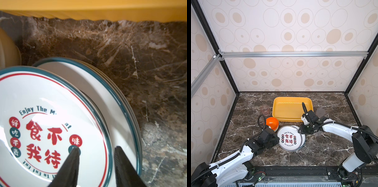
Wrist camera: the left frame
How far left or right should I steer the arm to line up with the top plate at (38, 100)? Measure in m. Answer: Left by 0.071 metres.
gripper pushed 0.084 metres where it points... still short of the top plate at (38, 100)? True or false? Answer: False.
